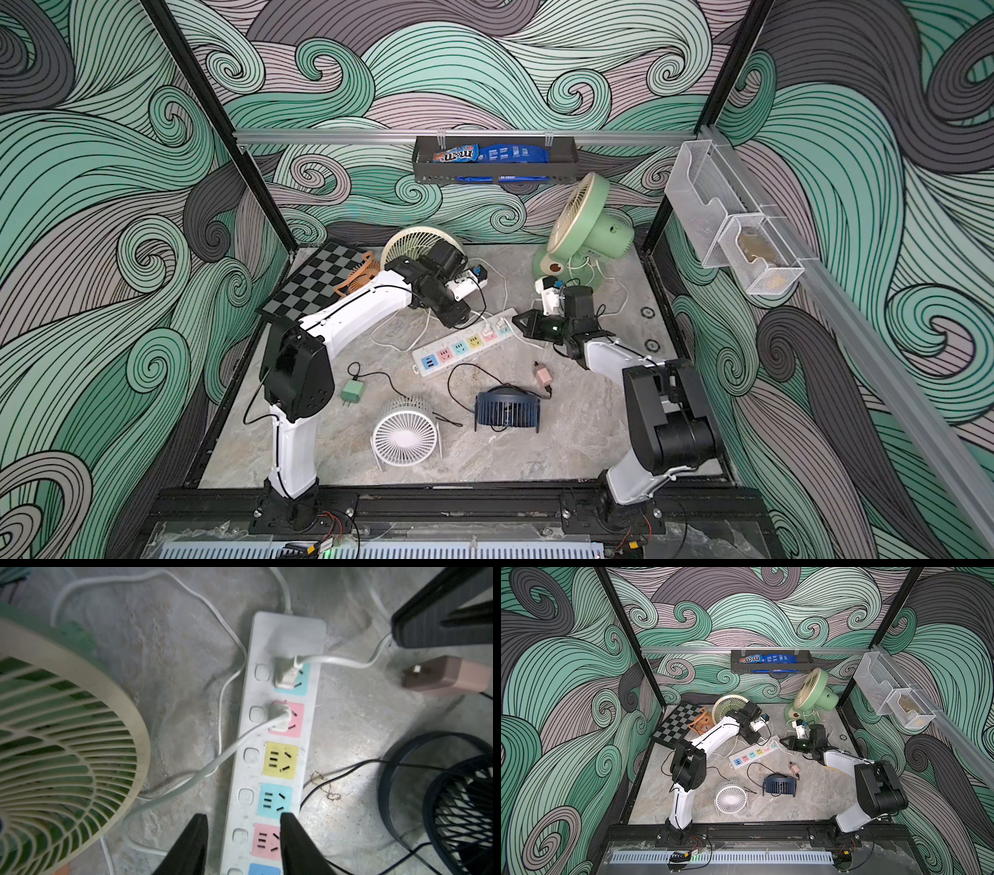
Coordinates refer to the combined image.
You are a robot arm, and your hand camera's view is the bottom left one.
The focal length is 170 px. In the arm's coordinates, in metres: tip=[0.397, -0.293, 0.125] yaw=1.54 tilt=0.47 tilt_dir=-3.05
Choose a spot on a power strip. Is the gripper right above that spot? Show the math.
Power strip: at (290, 631)
Spot straight below the gripper: (248, 773)
Error right in the picture: about 0.043 m
Error up in the picture: about 0.137 m
Picture right, in the arm's axes = (cos(yaw), sin(yaw)) = (cos(1.54), sin(1.54)) = (0.031, 1.000)
Picture up, in the arm's axes = (-sin(yaw), cos(yaw)) = (-1.000, 0.031)
Move = error right * picture right + error up * picture up = 0.043 * (0.031, 1.000) + 0.137 * (-1.000, 0.031) = (-0.136, 0.047) m
New position = tip + move = (0.397, -0.293) + (-0.136, 0.047) = (0.261, -0.246) m
Distance to move = sqrt((-0.136)^2 + 0.047^2) = 0.144 m
Lined up (within 0.02 m)? 0.144 >= 0.02, so no
